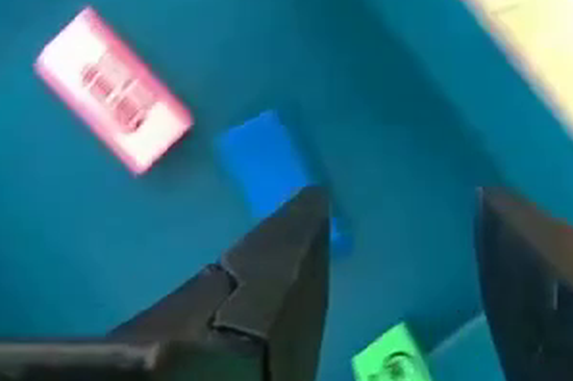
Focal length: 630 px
Query: Let's figure out how wide the pink eraser at (89,66) is. Use mm.
Result: around 24 mm
